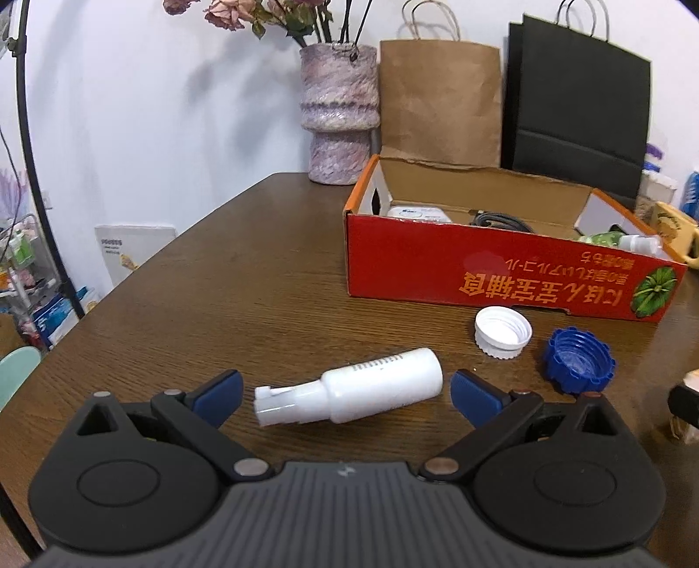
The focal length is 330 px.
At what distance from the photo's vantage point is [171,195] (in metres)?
0.73

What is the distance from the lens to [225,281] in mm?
280

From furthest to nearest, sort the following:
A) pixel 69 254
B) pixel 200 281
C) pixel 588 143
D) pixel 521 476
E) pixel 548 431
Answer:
1. pixel 69 254
2. pixel 588 143
3. pixel 200 281
4. pixel 548 431
5. pixel 521 476

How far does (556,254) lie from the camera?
200 millimetres

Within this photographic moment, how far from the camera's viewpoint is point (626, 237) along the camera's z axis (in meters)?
0.20

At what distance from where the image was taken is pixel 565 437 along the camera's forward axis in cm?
6.1

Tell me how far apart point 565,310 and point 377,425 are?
0.19m

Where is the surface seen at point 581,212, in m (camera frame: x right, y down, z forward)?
(0.338, -0.116, 0.375)

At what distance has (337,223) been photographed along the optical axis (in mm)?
380

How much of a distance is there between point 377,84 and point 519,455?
54.0cm

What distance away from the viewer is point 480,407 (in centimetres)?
10.8

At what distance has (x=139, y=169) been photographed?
70.9 centimetres

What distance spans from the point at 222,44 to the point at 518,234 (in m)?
0.68

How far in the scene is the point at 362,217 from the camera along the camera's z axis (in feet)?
0.70

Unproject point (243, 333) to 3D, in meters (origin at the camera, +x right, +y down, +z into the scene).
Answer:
(-0.074, 0.029, 0.221)

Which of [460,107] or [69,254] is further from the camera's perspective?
[69,254]

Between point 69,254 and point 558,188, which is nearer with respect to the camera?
point 558,188

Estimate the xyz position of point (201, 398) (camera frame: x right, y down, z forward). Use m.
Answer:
(-0.050, 0.036, 0.100)

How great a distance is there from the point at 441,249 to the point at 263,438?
163mm

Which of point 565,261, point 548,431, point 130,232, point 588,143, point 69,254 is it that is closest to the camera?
point 548,431

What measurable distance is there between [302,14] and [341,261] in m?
0.40

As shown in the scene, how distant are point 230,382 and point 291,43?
0.63 m
